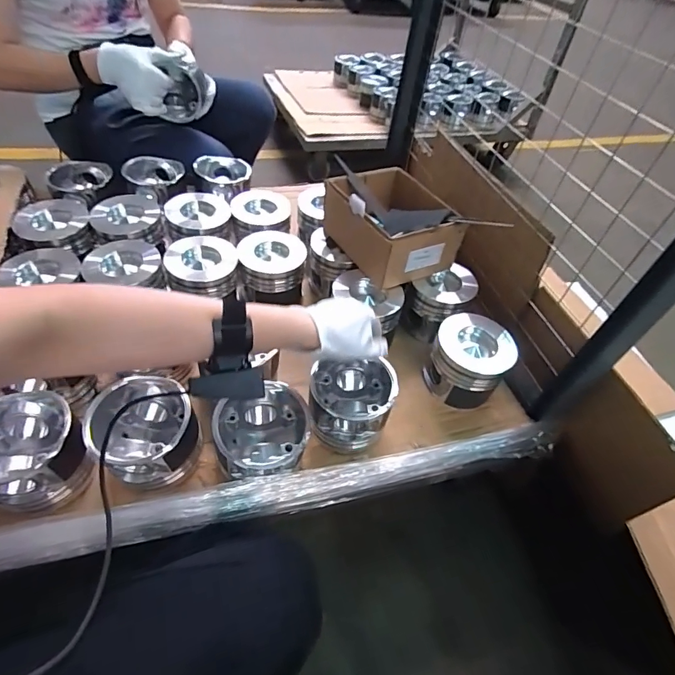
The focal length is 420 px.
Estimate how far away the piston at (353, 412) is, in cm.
57.6
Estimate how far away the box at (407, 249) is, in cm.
69.9
